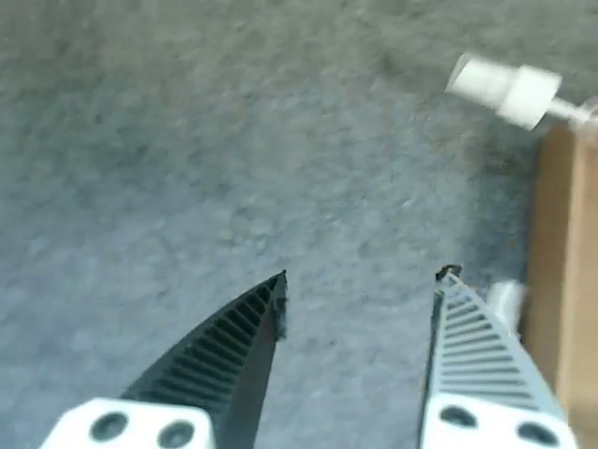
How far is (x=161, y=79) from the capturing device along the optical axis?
24.5cm

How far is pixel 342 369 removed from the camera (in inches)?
8.76

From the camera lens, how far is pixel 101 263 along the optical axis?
238mm

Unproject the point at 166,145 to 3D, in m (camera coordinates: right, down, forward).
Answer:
(-0.075, -0.045, 0.241)

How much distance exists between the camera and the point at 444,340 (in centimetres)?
9.7

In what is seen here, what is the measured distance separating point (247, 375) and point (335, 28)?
205 mm

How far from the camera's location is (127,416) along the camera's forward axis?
7.6 centimetres

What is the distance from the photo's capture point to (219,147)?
23.8cm

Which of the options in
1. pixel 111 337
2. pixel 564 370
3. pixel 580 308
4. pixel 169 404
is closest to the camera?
pixel 169 404

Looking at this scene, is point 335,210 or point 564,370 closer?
point 564,370

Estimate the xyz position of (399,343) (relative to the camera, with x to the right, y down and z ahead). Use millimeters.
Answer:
(53, 63, 221)

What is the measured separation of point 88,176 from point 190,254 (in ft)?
0.248

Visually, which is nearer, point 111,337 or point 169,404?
point 169,404

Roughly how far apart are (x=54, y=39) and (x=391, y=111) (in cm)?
20.4

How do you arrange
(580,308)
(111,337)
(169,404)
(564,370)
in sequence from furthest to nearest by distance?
1. (111,337)
2. (580,308)
3. (564,370)
4. (169,404)

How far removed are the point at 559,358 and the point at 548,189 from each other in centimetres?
7.9

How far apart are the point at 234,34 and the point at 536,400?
0.232 meters

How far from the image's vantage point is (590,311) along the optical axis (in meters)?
0.213

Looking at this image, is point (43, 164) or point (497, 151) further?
point (43, 164)

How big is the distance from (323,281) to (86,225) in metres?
0.138

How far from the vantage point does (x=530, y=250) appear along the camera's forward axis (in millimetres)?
217

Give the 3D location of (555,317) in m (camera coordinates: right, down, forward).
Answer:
(0.111, 0.040, 0.182)

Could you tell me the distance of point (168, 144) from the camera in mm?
241
